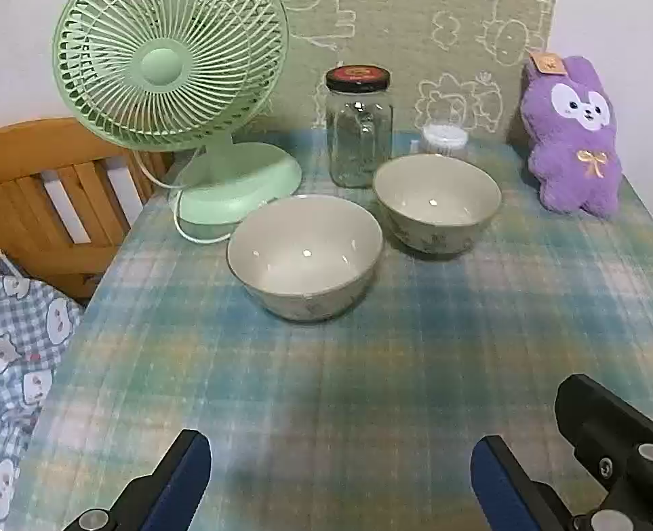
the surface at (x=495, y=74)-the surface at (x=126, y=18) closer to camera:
The surface at (x=126, y=18)
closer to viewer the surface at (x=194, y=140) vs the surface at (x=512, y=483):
The surface at (x=512, y=483)
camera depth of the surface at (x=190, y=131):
36.8 centimeters
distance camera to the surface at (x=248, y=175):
50.3 centimeters
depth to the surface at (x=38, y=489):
24.7 centimeters
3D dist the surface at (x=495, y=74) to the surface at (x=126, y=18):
46.1 centimeters
